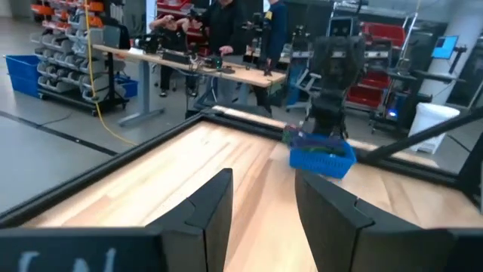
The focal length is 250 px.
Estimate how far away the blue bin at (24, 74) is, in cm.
291.2
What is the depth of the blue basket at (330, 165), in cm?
55.9
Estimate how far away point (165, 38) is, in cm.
243.2
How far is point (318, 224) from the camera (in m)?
0.081
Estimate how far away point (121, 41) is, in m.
2.320
